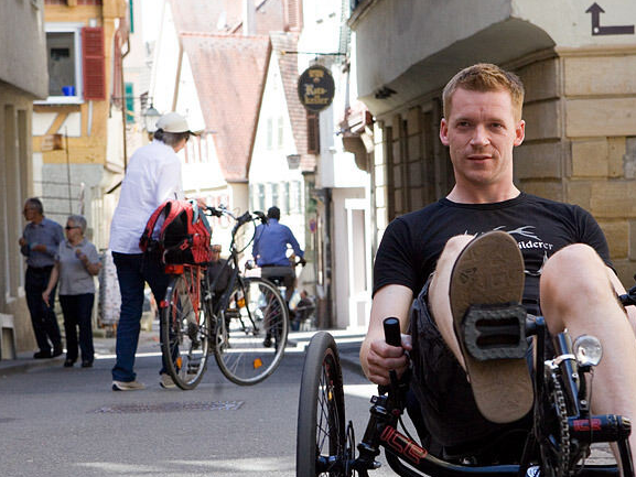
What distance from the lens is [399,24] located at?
19371 millimetres

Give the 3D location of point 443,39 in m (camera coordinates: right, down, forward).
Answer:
(1.27, -2.02, 16.40)

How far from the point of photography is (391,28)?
20.1 metres

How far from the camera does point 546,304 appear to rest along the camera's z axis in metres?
4.03

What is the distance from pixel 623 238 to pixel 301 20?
102 ft

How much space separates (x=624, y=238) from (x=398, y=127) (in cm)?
1027

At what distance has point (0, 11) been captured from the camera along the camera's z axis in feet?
69.8

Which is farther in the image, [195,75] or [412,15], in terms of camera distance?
[195,75]

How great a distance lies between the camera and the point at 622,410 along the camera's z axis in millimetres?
3788

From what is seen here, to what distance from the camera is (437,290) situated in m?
3.98

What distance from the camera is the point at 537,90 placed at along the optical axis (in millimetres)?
14477

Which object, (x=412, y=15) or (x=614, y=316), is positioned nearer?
(x=614, y=316)

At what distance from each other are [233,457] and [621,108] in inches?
303

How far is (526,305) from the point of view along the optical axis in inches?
170

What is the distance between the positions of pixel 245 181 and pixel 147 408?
52226 mm

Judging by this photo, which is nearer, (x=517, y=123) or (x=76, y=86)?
(x=517, y=123)

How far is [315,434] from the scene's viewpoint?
406 centimetres

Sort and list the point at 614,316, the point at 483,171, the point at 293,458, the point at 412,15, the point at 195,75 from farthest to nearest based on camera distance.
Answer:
the point at 195,75 → the point at 412,15 → the point at 293,458 → the point at 483,171 → the point at 614,316

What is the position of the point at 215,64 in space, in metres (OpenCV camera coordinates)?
(-4.15, -7.04, 65.50)

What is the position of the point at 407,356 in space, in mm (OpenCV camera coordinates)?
(233, 308, 4218)

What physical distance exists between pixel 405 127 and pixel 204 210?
41.0 ft

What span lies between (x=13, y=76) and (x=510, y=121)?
726 inches

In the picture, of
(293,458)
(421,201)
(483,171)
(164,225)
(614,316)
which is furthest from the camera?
(421,201)
